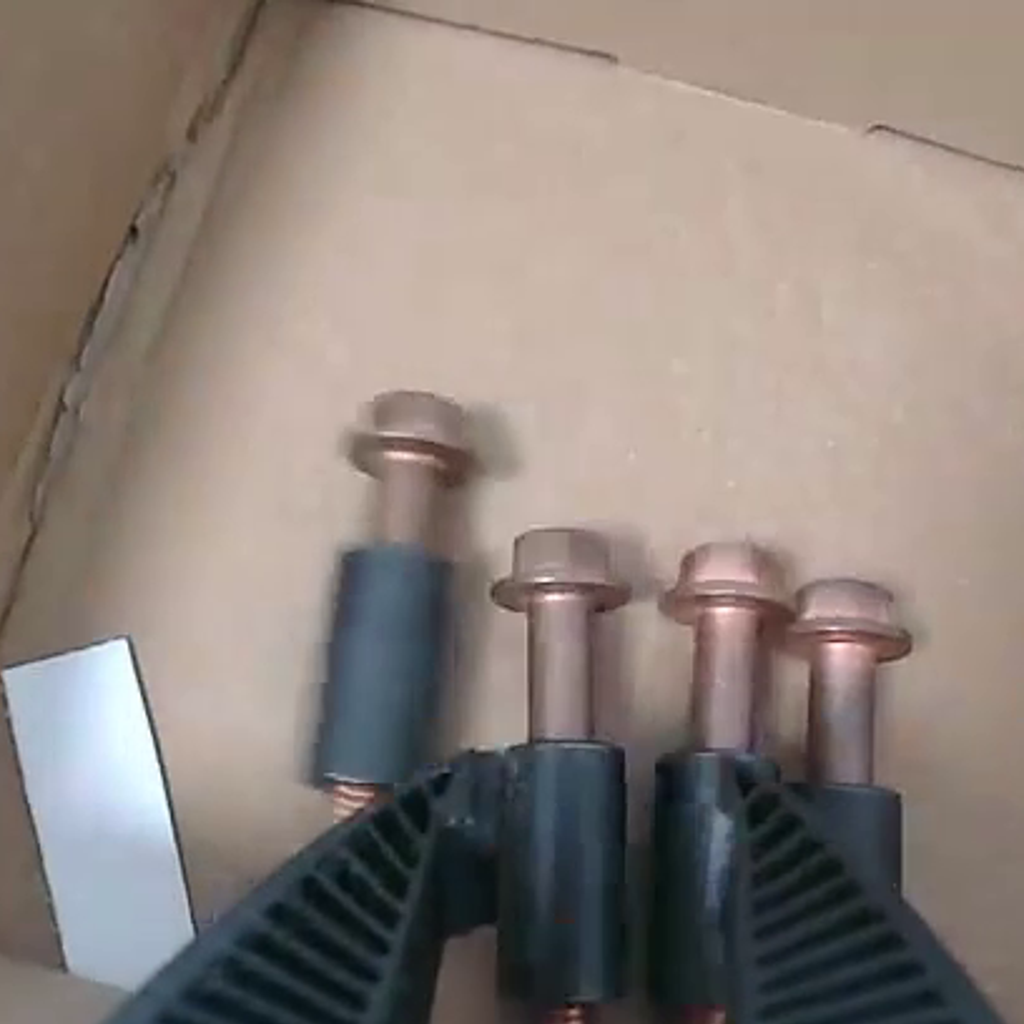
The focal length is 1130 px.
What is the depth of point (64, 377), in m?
0.171
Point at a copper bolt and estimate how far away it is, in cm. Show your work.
Location: (852, 633)
Edge pixels: (850, 581), (850, 784)
Size in the image = 784 - 581 = 203 px
Physical size ≈ 3.1 cm
Depth = focal length × physical size / size in the image = 1130 × 3.1 / 203 = 17.3 cm
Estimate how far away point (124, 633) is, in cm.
17.4
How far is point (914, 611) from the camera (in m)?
0.194
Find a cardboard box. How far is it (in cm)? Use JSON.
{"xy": [962, 302], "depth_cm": 21.4}
